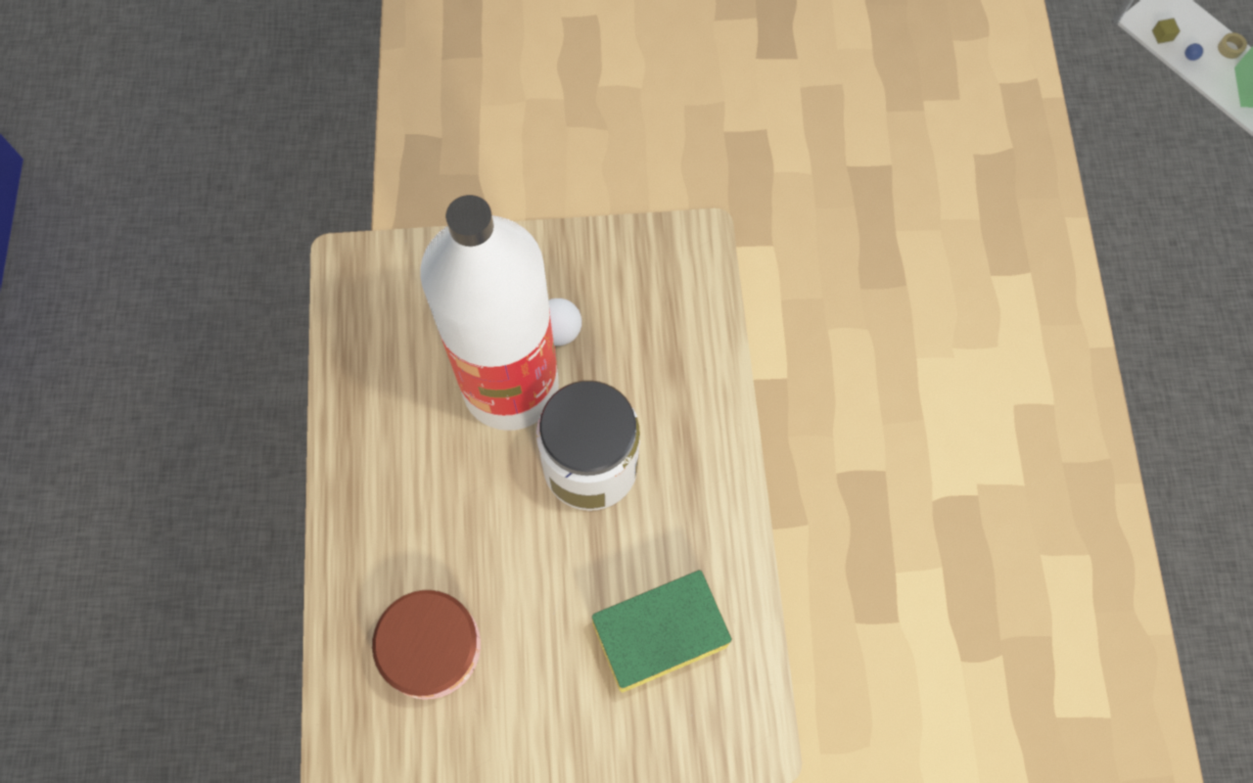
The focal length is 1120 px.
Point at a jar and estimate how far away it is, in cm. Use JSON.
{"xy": [588, 444], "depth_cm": 88.1}
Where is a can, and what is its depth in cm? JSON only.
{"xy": [426, 644], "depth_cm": 90.5}
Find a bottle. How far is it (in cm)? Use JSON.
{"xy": [492, 313], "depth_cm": 78.2}
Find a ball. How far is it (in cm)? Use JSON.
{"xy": [564, 321], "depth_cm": 99.9}
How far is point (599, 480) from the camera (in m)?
0.891
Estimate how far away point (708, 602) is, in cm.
91.6
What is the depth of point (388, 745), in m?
0.911
